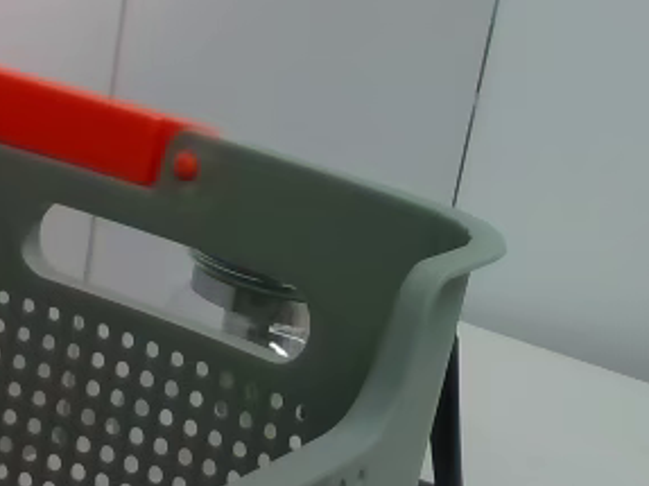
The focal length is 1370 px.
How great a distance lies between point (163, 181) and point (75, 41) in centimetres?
18.4

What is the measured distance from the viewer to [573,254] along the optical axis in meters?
0.98

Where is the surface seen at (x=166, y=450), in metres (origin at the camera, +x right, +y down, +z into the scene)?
(-0.052, 0.069, 0.458)

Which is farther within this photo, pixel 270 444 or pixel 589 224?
pixel 589 224

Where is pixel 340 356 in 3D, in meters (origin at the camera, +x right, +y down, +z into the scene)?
(0.005, 0.035, 0.420)

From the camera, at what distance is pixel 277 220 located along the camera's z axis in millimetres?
430

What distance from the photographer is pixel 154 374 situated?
0.46 metres

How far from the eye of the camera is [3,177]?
476 millimetres

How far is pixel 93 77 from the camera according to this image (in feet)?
2.06

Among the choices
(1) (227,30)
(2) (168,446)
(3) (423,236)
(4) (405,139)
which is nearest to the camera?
(3) (423,236)

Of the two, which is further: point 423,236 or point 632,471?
point 632,471

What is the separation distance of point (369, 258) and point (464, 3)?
1.841ft

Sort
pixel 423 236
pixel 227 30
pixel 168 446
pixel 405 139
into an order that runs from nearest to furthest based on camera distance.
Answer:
pixel 423 236 → pixel 168 446 → pixel 227 30 → pixel 405 139

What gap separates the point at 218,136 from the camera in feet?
1.45

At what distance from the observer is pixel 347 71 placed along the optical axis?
826 millimetres

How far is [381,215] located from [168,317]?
0.09 metres

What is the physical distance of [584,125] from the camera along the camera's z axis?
960 mm

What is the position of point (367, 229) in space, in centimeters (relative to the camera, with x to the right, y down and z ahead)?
(1.3, -0.4, 41.1)

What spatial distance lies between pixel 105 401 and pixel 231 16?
11.57 inches

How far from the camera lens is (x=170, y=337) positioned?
45.4 centimetres

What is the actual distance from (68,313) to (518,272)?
57.3 cm

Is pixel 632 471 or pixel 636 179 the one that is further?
pixel 636 179

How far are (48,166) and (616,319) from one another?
0.59 m
